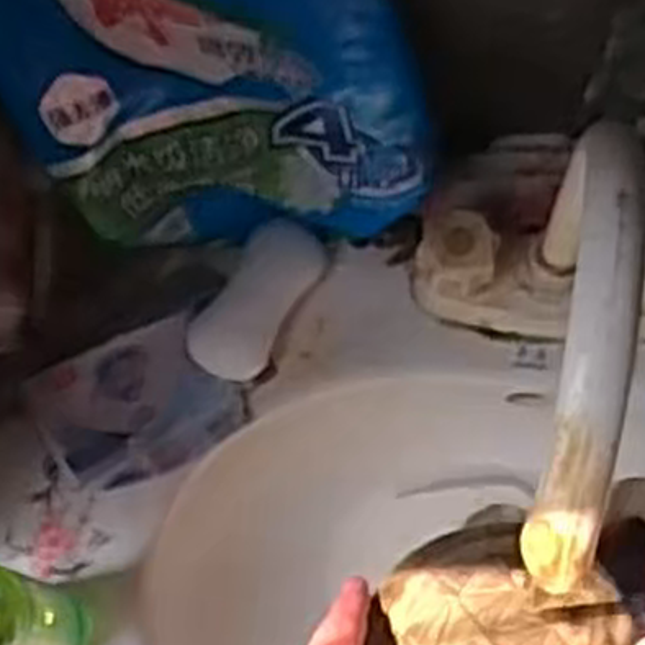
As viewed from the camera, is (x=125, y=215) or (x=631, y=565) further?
(x=125, y=215)

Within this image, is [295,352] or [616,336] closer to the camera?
[616,336]

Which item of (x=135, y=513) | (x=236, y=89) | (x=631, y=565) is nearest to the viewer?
(x=631, y=565)

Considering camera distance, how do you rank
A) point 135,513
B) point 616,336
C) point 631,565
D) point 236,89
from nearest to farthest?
1. point 616,336
2. point 631,565
3. point 236,89
4. point 135,513

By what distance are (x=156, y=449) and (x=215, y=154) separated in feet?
0.50

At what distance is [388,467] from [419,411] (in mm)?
38

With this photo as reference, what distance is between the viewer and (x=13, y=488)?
682 millimetres

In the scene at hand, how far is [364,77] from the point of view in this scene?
1.849 ft

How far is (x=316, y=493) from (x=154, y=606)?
0.12 meters

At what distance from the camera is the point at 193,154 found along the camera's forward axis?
639mm

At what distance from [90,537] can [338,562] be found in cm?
15.4

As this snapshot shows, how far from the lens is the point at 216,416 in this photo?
0.67 m

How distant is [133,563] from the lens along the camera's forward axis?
66.6 cm

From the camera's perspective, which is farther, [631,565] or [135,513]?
[135,513]

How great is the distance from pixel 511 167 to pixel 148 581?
0.915ft

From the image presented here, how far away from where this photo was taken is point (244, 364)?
0.68 meters

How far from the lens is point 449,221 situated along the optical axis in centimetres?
62.4

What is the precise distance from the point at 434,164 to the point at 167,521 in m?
0.23

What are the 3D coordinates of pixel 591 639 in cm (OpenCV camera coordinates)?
(11.9, 13.9, 55.7)

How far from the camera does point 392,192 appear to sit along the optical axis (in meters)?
0.64

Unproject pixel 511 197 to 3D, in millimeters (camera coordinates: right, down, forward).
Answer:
(94, -61, 661)

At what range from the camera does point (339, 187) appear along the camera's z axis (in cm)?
64.6

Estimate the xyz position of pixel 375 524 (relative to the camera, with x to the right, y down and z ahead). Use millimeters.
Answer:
(31, 118, 749)
